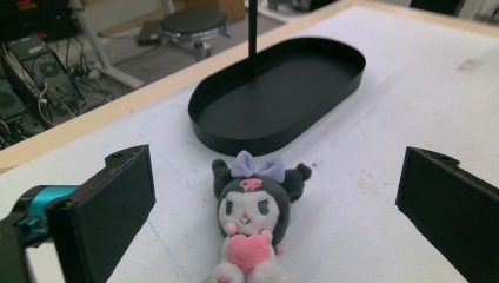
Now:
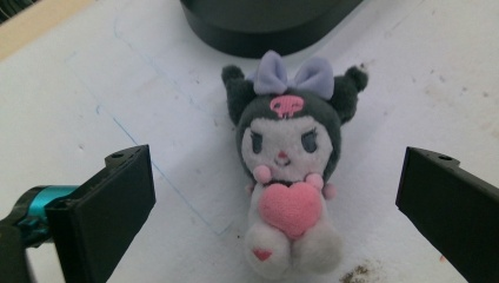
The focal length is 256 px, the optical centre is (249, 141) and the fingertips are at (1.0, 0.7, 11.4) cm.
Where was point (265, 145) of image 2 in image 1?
[234, 208]
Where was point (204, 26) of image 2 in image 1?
[204, 133]
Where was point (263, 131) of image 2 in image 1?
[233, 199]
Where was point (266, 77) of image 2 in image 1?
[239, 166]
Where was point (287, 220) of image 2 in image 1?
[243, 256]
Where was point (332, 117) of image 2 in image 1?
[281, 193]
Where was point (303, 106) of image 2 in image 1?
[260, 184]
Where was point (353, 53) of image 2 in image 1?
[308, 156]
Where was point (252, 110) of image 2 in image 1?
[228, 186]
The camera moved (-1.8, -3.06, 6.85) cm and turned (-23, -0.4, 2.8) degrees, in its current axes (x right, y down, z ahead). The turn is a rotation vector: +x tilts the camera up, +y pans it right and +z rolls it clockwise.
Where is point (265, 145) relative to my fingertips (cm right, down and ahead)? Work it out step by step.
Same point in image 1: (234, 208)
Lens distortion: small
With the camera's turn undone = (234, 208) rotated by (23, 0.4, -2.8) degrees = (237, 104)
Shift in y = 104 - 145 = -41 px
Pixels from centre = 104 - 141 = -37 px
Depth = (focal length * move down - pixels from centre * move ahead) / shift = (256 * (-3.06) - (-37) * 6.85) / (-41) = (-783.36 - (-253.45)) / (-41) = -529.91 / (-41) = 12.9 cm
Right of the camera = (x - centre x) * depth / focal length = (265 - 249) * 12.9 / 256 = 0.8 cm
Down from the camera = (y - centre y) * depth / focal length = (145 - 141) * 12.9 / 256 = 0.2 cm
From the fingertips = (right, down, depth) - fingertips = (0.8, 0.2, 12.9) - (1.0, 0.7, 11.4) = (-0.2, -0.5, 1.5) cm
Is that point where the fingertips would close? no
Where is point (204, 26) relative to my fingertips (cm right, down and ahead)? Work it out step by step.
Same point in image 1: (204, 133)
Lens distortion: small
With the camera's turn undone = (204, 133) rotated by (23, 0.4, -2.8) degrees = (198, 25)
Shift in x = 198 - 204 = -6 px, too small to triangulate
Estimated depth ≈ 19.9 cm
Right of the camera = (x - centre x) * depth / focal length = (204 - 249) * 19.9 / 256 = -3.5 cm
Down from the camera = (y - centre y) * depth / focal length = (26 - 141) * 19.9 / 256 = -8.9 cm
From the fingertips = (right, down, depth) - fingertips = (-3.5, -8.9, 19.9) - (1.0, 0.7, 11.4) = (-4.5, -9.6, 8.5) cm
Is that point where the fingertips would close? no
